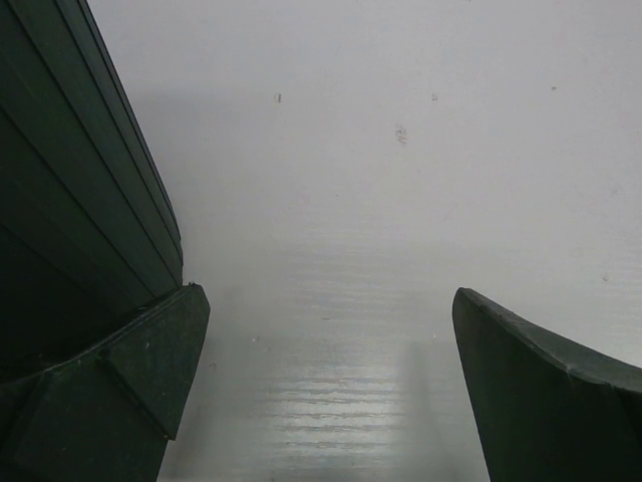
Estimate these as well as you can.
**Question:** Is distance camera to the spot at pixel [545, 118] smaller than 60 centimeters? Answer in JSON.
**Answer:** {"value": true}

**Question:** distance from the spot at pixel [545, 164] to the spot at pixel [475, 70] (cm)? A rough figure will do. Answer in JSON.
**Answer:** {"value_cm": 8}

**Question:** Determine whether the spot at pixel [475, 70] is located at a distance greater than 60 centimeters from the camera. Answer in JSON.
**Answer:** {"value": false}

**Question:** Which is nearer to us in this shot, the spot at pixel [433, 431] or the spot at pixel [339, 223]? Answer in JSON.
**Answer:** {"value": "spot at pixel [433, 431]"}

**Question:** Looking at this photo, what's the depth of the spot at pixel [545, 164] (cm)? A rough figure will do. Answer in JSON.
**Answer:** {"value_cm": 23}

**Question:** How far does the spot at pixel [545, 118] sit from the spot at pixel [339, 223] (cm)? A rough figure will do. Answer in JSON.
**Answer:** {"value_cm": 14}

